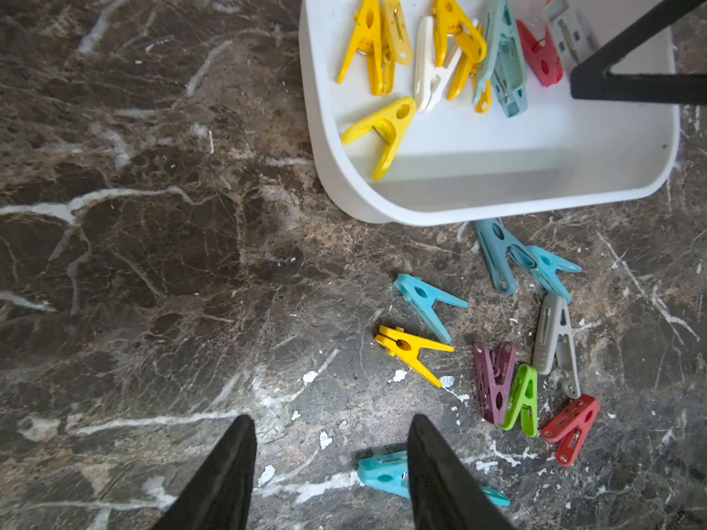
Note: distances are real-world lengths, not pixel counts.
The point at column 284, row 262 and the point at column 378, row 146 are 9.6 cm apart.
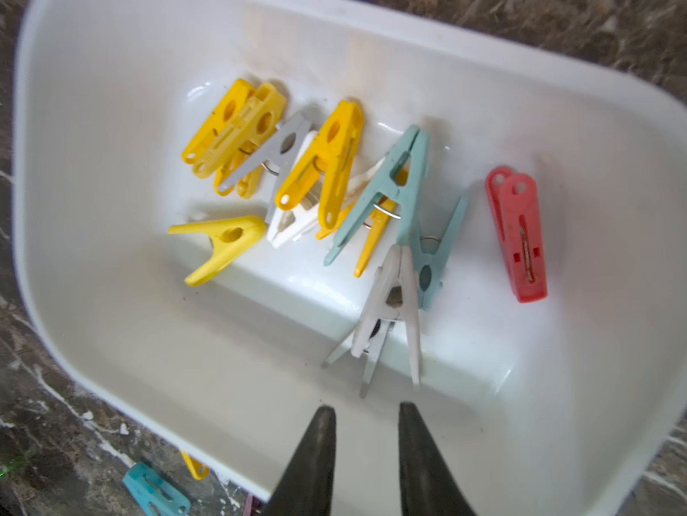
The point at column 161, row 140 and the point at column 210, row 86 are 4.0 cm apart.
